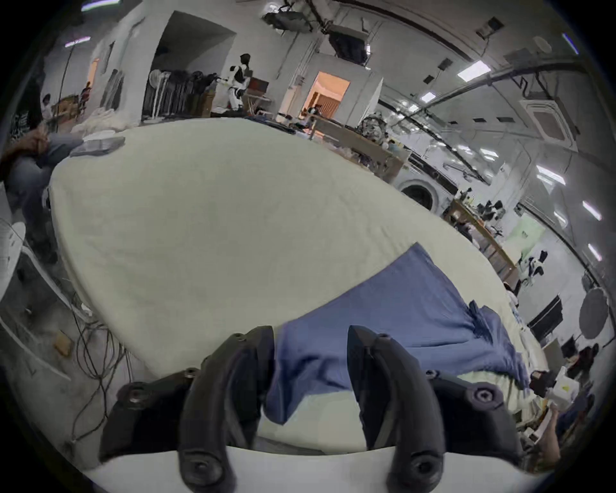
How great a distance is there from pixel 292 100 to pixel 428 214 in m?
6.338

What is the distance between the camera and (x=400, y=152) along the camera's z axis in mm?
1447

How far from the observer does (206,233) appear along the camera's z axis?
0.206 m

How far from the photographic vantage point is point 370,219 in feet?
1.408

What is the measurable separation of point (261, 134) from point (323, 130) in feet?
3.672

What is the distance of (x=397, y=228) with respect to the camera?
1.561 ft

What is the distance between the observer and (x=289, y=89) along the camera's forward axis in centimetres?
434.8

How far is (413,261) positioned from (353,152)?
6.365ft

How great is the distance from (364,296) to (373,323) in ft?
0.131

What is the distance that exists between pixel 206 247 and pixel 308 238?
147 mm

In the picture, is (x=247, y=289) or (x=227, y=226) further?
(x=227, y=226)

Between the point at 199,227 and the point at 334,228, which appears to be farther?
the point at 334,228

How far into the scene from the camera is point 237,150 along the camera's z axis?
0.419 meters

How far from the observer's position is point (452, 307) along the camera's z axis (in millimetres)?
309

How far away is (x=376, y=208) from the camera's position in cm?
51.3

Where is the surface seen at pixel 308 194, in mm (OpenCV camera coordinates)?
(0, -112, 383)

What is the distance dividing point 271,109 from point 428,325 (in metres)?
6.443

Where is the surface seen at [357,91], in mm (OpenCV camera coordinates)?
(1588, -5036, 4389)

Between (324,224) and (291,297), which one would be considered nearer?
(291,297)

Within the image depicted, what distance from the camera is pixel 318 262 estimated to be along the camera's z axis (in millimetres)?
252

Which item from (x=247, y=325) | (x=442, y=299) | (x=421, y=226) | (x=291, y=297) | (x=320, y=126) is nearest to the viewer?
(x=247, y=325)

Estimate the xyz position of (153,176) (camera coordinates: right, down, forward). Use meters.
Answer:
(-0.268, -0.122, 0.226)

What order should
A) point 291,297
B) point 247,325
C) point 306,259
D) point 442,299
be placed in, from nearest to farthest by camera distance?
1. point 247,325
2. point 291,297
3. point 306,259
4. point 442,299
